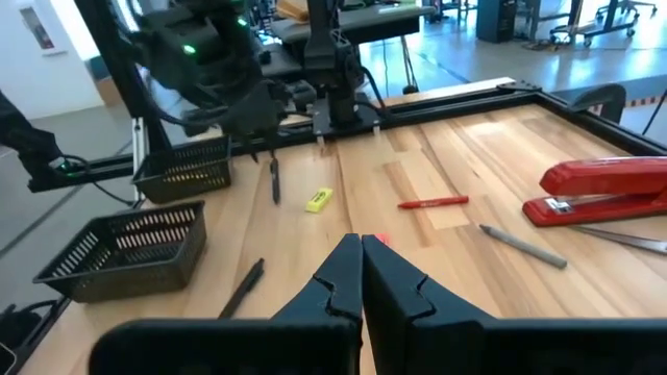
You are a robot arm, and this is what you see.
<question>Suppose the image is rotated so its left edge becomes the top edge. Would the red stapler be below or above the yellow eraser?</question>
<answer>below</answer>
<question>When the yellow eraser is pulled away from the red stapler, which side of the yellow eraser goes last, right or left?</question>
<answer>right</answer>
